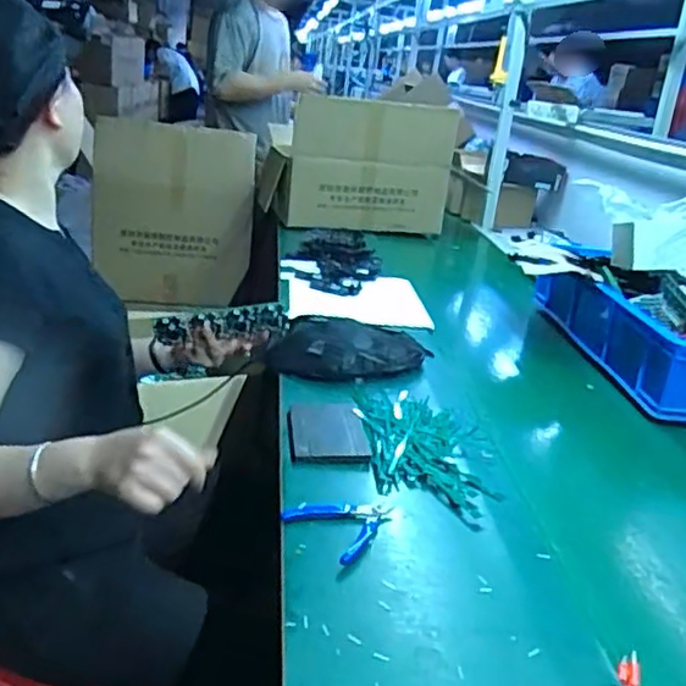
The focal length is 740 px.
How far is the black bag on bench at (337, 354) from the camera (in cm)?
125.4
